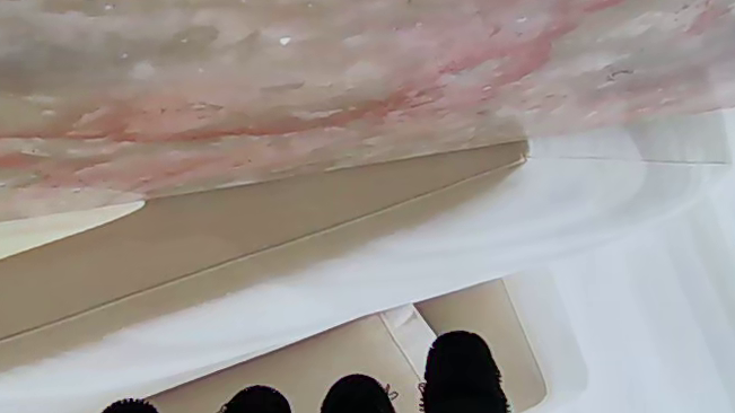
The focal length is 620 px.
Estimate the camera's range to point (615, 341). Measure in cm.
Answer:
roughly 60.1 cm
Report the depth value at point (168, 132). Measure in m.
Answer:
roughly 0.365 m
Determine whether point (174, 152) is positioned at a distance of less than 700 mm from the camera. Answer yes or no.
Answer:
yes
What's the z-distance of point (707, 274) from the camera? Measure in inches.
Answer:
roughly 26.5 in
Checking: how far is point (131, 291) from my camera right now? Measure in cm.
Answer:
roughly 48.0 cm
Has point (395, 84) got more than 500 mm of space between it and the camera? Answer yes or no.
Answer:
no
